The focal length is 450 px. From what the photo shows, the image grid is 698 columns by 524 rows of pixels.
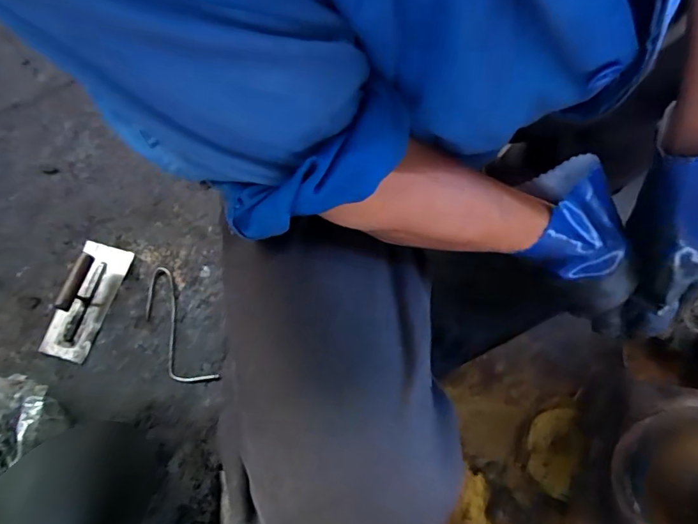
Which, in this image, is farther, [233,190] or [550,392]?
[550,392]

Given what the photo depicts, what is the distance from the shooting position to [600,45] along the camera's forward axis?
0.255 m

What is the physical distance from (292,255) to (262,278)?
0.026m

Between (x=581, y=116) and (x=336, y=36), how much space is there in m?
0.214

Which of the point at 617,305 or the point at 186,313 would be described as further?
the point at 186,313

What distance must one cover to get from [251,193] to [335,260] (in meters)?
0.077

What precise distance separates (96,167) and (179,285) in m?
0.302

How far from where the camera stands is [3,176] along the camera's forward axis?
833 mm

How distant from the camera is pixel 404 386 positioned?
0.263m

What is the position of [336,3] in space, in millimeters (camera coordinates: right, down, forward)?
(-6, -116, 202)

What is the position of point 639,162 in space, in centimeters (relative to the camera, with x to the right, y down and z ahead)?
(35.2, -12.1, 58.1)

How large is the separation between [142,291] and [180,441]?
0.265 metres

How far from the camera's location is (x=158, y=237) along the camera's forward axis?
783 millimetres

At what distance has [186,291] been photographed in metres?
0.751

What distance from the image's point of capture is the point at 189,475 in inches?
23.24

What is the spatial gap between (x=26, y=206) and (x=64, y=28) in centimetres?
81.9

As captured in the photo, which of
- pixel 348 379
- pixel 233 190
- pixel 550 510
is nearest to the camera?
pixel 348 379

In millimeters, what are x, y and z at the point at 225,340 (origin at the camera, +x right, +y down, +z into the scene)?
(-206, 131, 728)

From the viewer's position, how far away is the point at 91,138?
872 mm

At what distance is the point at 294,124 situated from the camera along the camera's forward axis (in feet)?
0.766

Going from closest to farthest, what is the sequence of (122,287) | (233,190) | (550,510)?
1. (233,190)
2. (550,510)
3. (122,287)

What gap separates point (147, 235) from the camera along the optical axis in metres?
0.785

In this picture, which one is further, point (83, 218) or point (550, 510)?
point (83, 218)
